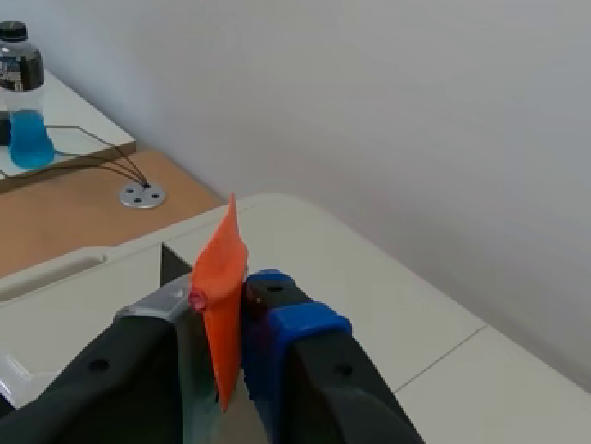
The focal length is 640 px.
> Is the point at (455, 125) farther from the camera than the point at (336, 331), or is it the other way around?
The point at (455, 125).
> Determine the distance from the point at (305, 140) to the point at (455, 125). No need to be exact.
About 24 centimeters.
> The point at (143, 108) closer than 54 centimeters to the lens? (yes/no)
No.
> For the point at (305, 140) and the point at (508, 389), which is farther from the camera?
The point at (305, 140).
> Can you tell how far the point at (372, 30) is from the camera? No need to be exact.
About 73 centimeters.
